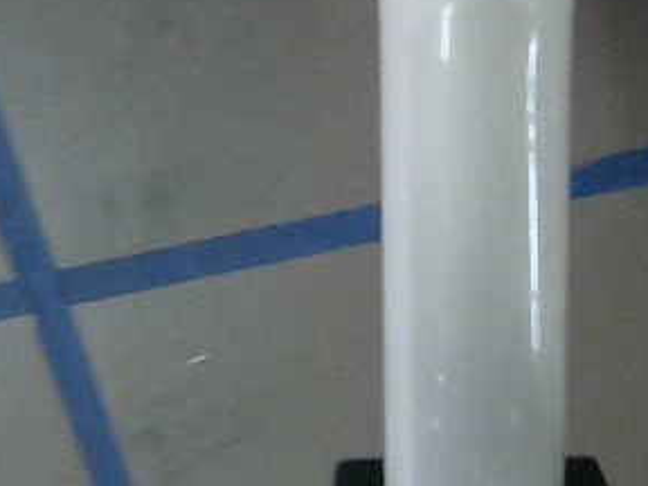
distance camera to the point at x=43, y=268 - 255 mm
distance camera to the point at x=417, y=354 - 132 mm
distance camera to the point at x=228, y=214 - 248 mm
